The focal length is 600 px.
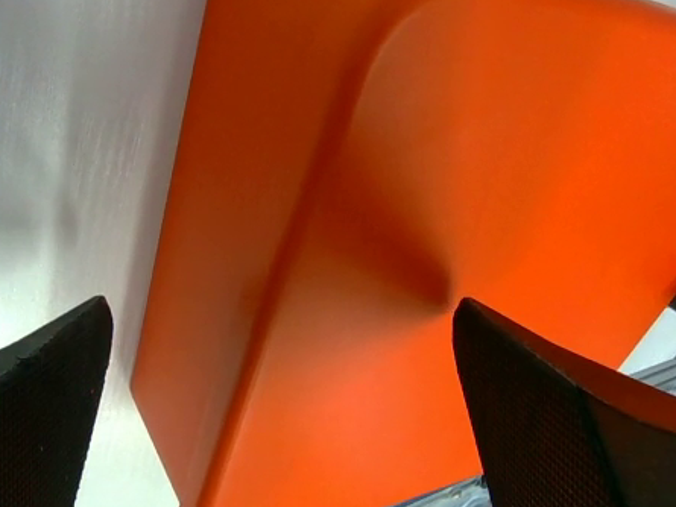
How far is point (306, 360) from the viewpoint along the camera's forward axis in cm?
13.9

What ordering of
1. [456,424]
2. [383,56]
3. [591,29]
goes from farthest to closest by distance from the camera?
1. [456,424]
2. [591,29]
3. [383,56]

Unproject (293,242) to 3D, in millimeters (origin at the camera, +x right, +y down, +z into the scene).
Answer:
(-9, -2, 117)

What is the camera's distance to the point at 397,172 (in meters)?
0.118

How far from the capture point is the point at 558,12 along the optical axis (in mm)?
114

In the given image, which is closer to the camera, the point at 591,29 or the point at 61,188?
the point at 591,29

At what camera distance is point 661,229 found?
197 mm

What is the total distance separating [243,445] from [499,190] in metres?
0.088

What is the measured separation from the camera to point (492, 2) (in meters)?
0.105

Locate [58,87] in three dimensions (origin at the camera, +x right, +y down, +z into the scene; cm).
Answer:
(-6.5, -3.8, 13.2)

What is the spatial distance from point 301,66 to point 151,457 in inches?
7.54

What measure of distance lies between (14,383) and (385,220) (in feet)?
0.244

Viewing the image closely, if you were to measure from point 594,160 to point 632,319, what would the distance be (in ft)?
0.325

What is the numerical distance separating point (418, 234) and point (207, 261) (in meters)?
0.053

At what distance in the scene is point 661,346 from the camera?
630mm

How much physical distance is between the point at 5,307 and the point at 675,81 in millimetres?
184

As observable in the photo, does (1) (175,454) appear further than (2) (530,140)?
Yes

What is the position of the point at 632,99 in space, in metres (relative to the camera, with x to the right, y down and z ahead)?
(0.070, -0.037, 0.145)

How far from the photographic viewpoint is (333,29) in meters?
0.102

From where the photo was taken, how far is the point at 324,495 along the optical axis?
7.32 inches

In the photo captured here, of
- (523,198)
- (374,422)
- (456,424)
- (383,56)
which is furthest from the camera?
(456,424)

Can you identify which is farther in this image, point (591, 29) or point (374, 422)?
point (374, 422)

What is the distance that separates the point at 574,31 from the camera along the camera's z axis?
120mm
